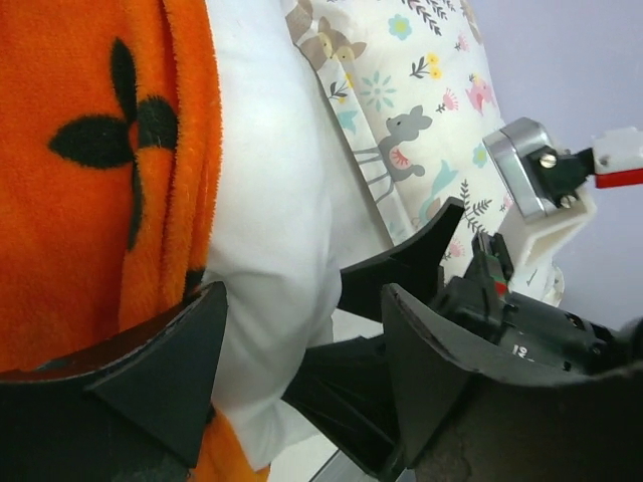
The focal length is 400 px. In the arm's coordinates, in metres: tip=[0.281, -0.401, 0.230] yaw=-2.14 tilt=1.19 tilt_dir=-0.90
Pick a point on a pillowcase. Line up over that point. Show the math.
Pillowcase: at (90, 151)
Where the gripper would land: (282, 293)
Error right in the picture ≈ -0.074 m
Error up in the picture ≈ 0.040 m
Picture right, in the arm's axes = (cos(yaw), sin(yaw)) = (cos(-2.14), sin(-2.14)) = (-0.539, -0.842)
Picture up, in the arm's axes = (-sin(yaw), cos(yaw)) = (0.842, -0.539)
Move = error right × picture right + error up × picture up = -0.074 × (-0.539, -0.842) + 0.040 × (0.842, -0.539) = (0.074, 0.041) m
Target = tip + move = (0.281, -0.401) + (0.074, 0.041) = (0.355, -0.360) m
Length of the move = √(0.074² + 0.041²) = 0.085 m
Lined up before the move (within 0.02 m)? 0.085 ≥ 0.02, so no
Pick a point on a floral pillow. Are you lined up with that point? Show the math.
Floral pillow: at (402, 80)
Where the gripper would land: (282, 293)
Error right in the picture ≈ 0.208 m
Error up in the picture ≈ 0.237 m
Picture right, in the arm's axes = (cos(yaw), sin(yaw)) = (cos(-2.14), sin(-2.14)) = (-0.539, -0.842)
Picture up, in the arm's axes = (-sin(yaw), cos(yaw)) = (0.842, -0.539)
Move = error right × picture right + error up × picture up = 0.208 × (-0.539, -0.842) + 0.237 × (0.842, -0.539) = (0.087, -0.303) m
Target = tip + move = (0.281, -0.401) + (0.087, -0.303) = (0.368, -0.704) m
Length of the move = √(0.087² + (-0.303)²) = 0.315 m
Lined up (within 0.02 m)? 0.315 ≥ 0.02, so no
